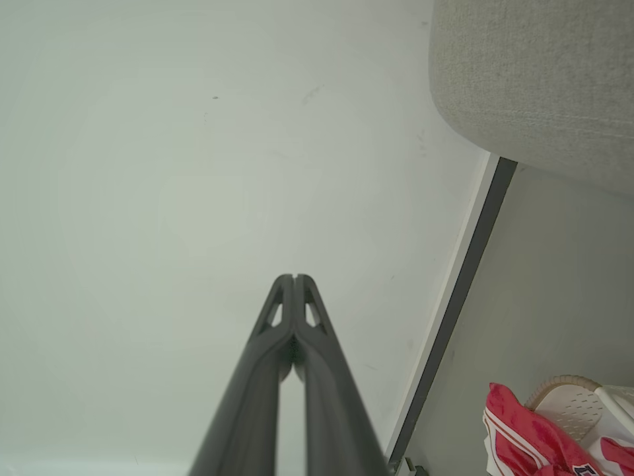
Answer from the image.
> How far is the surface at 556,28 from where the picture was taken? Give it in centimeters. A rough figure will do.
19 centimetres
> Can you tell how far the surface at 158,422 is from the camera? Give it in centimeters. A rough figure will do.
85 centimetres
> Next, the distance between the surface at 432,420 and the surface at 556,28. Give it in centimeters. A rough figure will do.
96 centimetres
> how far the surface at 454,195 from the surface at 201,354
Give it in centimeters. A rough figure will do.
70 centimetres
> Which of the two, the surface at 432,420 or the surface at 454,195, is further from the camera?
the surface at 432,420
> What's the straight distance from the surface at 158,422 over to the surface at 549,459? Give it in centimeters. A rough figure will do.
92 centimetres
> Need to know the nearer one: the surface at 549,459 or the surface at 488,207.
the surface at 549,459
